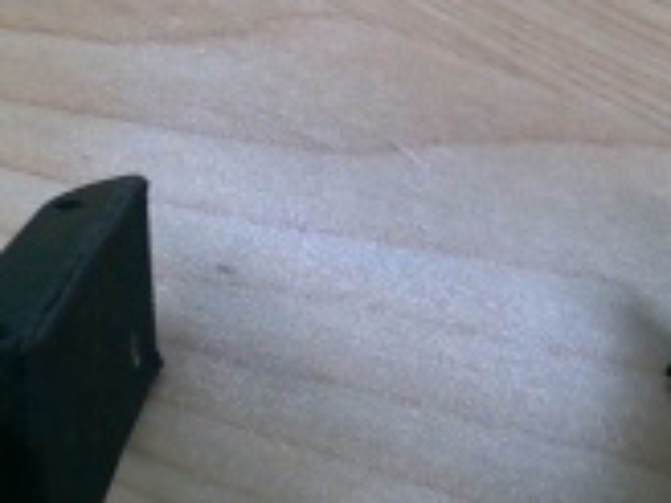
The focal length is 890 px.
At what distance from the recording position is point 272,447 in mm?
103

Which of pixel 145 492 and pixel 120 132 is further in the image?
pixel 120 132

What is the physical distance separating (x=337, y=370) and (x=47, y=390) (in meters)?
0.045

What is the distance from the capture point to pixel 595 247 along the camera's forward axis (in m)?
0.113

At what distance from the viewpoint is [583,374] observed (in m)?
0.106

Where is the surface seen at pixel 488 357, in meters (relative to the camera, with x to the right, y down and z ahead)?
(0.018, 0.013, 0.107)

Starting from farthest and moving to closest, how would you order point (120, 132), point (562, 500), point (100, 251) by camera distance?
point (120, 132) → point (562, 500) → point (100, 251)

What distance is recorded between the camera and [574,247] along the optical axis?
0.113m

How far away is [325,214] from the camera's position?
11.5 cm

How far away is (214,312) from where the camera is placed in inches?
4.32

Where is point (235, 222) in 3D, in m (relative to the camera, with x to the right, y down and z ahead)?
(-0.013, -0.004, 0.115)

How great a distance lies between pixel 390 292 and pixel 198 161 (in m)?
0.032

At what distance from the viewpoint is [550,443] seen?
0.337 ft

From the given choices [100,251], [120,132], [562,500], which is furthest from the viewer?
[120,132]

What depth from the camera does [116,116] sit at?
0.122 meters

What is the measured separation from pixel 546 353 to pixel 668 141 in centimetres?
3.6

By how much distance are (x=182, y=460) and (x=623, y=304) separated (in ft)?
0.184

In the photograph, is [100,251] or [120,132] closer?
[100,251]

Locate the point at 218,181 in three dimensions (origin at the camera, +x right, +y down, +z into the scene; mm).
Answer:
(-15, -9, 118)

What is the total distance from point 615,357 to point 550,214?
2.0 cm

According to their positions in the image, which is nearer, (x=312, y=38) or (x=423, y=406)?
(x=423, y=406)

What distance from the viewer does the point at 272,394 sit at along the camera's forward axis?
0.105m
